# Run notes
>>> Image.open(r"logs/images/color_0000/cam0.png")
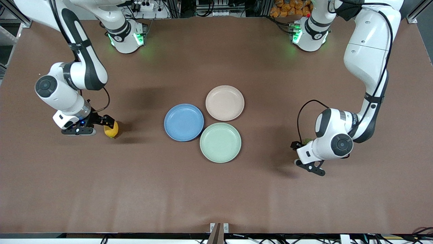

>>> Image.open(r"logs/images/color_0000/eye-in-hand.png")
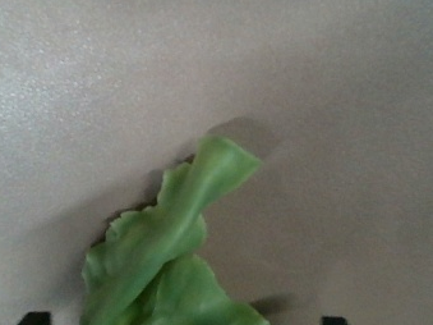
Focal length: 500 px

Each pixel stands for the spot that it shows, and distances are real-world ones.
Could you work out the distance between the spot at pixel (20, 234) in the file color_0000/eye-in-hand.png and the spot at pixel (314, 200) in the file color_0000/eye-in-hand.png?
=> 0.09m
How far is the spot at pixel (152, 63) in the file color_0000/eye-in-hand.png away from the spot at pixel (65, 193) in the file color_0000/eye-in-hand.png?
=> 0.05m
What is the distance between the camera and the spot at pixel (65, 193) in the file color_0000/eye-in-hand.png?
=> 0.15m
